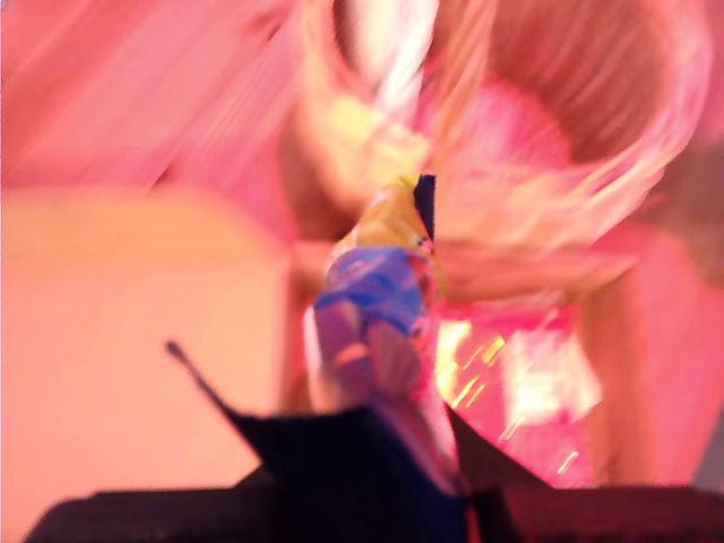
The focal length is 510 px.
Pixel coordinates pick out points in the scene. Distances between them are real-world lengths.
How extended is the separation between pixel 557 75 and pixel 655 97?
0.088 m

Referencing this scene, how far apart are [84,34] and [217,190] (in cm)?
17.6

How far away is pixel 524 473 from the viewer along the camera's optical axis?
0.270ft

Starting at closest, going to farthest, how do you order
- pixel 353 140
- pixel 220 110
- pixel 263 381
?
pixel 353 140, pixel 263 381, pixel 220 110

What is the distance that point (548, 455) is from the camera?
1.060ft

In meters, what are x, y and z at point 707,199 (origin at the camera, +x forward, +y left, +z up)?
(0.374, -0.246, 0.057)

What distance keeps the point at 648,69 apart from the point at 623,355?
178 mm

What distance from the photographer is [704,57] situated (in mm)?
404

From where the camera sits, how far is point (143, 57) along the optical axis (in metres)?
0.399

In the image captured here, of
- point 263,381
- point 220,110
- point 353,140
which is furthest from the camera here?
point 220,110

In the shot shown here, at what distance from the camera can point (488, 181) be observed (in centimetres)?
24.5

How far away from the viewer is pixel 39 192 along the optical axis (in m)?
0.367

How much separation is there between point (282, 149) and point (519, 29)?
18.2 cm

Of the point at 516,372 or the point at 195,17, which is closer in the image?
the point at 516,372

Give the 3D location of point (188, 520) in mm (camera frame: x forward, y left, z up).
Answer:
(54, 19, -26)

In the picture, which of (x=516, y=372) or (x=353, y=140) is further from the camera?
(x=516, y=372)

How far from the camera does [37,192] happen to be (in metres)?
0.367

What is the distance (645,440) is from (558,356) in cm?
7.3

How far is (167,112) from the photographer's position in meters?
0.386

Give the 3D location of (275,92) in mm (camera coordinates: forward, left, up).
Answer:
(392, 72, 142)

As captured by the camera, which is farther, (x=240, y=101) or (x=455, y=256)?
(x=240, y=101)

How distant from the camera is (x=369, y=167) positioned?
0.875 ft

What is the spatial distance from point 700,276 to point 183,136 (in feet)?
1.259
